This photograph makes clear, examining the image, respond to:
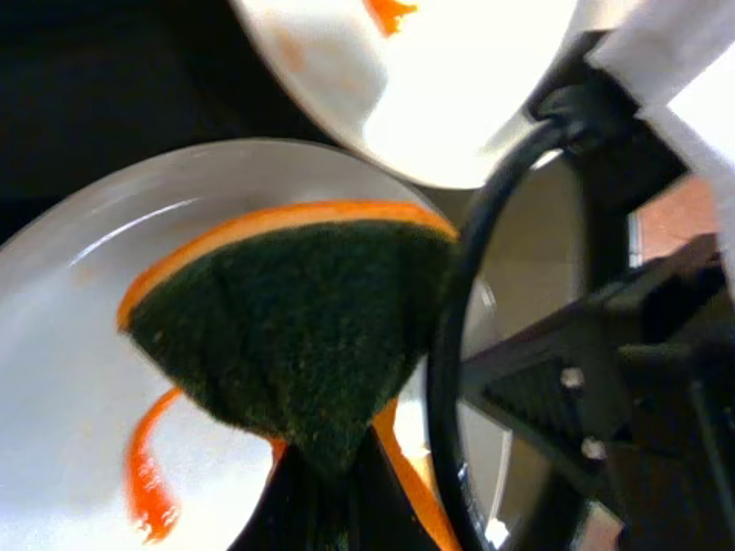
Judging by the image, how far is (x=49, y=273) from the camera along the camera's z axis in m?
0.11

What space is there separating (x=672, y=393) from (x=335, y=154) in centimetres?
11.2

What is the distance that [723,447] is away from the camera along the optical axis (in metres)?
0.10

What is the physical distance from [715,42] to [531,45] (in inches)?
3.78

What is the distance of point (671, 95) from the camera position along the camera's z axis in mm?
112

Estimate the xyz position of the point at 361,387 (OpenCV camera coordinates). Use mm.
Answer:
(-1, 17, 77)

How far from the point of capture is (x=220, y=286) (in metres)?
0.08

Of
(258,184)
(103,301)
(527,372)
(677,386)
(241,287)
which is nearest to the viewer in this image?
(241,287)

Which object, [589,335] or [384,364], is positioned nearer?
[384,364]

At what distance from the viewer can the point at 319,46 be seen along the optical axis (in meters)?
0.15

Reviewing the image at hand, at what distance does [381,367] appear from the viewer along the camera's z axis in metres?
0.08

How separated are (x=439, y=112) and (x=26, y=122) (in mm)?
129

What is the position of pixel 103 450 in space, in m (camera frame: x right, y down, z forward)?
(-0.070, 0.046, 0.126)

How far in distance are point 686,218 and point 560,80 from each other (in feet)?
0.83

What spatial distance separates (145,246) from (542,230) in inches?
6.96

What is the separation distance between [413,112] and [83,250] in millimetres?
115

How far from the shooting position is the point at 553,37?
0.677ft

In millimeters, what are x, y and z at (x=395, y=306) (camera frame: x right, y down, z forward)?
(4, 5, 79)

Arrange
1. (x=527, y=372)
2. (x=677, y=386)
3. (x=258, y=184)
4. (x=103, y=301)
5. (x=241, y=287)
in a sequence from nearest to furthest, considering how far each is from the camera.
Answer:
(x=241, y=287), (x=677, y=386), (x=103, y=301), (x=258, y=184), (x=527, y=372)

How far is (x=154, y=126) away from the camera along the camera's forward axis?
0.435ft

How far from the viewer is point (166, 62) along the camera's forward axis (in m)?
0.13

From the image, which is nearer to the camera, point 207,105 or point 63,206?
point 63,206

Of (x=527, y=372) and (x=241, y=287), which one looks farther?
(x=527, y=372)
